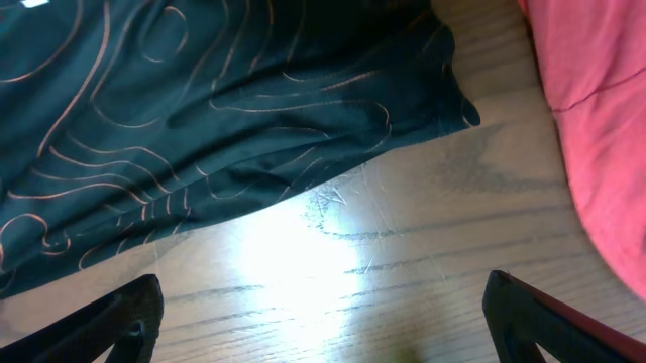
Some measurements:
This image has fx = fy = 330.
Report fingertip-to-red cloth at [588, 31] range. I need it in cm.
~17.9 centimetres
